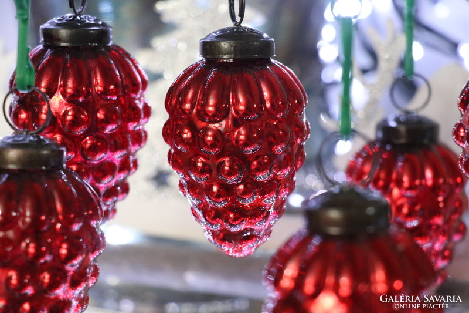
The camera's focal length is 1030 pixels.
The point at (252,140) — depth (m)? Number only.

0.358

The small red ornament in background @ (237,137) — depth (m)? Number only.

0.360

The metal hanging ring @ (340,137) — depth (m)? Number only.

0.320

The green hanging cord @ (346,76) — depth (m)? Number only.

0.323

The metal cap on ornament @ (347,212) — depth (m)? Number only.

0.288

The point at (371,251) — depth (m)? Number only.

0.282

